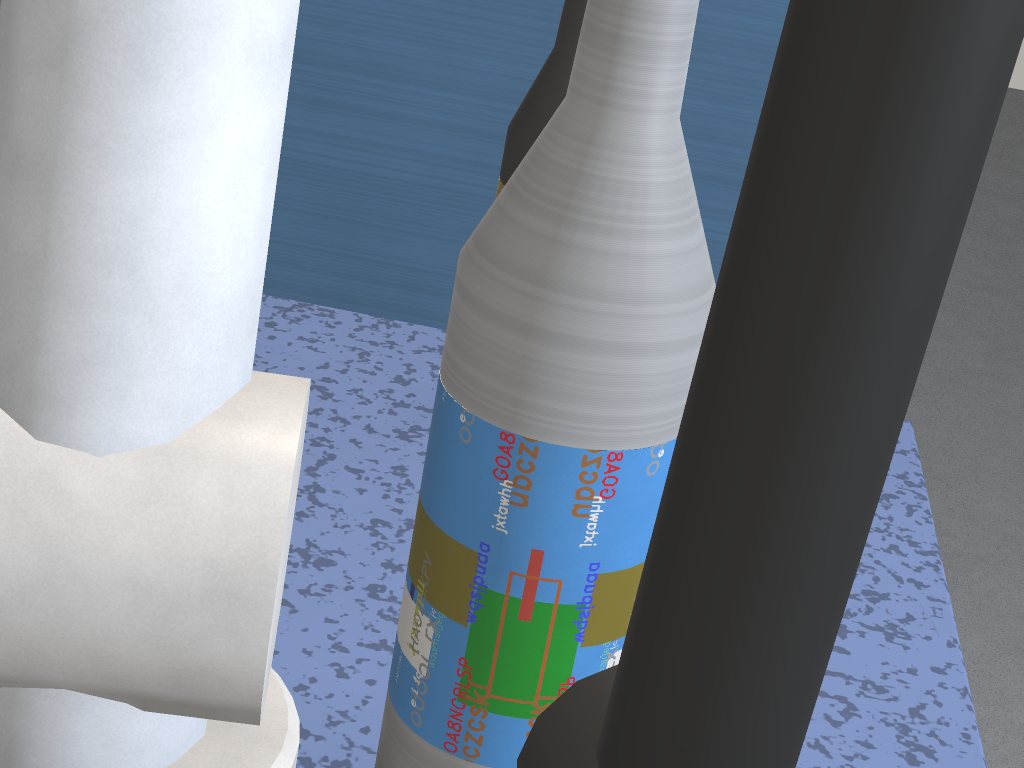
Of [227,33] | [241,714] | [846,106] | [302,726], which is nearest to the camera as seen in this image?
[846,106]

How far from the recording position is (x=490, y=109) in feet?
3.79

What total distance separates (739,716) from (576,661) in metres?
0.13

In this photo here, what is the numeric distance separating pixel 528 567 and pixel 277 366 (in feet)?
1.24

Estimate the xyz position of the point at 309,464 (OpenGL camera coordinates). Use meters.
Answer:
(-0.087, -0.035, -0.801)

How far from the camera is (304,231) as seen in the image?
1.20 meters

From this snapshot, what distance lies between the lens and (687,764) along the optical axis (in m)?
0.42

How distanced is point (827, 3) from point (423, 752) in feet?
0.96

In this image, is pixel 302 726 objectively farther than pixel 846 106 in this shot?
Yes

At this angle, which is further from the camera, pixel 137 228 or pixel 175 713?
pixel 175 713

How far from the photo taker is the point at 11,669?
19.75 inches

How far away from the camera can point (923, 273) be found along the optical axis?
37.6 cm

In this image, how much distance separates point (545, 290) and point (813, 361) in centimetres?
13.3

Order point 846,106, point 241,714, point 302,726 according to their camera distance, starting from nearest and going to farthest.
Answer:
1. point 846,106
2. point 241,714
3. point 302,726

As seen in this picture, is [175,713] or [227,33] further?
[175,713]

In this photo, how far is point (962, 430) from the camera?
2.88 metres

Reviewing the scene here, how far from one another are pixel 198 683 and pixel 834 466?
20.1cm

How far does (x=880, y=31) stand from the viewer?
0.35m

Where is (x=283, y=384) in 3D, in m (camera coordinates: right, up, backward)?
(-0.065, 0.000, -0.524)

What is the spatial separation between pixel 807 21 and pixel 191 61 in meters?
0.17

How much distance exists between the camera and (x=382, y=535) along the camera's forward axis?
0.76 metres

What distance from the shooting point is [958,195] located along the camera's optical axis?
1.222ft

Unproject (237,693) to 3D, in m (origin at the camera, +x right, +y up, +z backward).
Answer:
(-0.075, -0.084, -0.506)
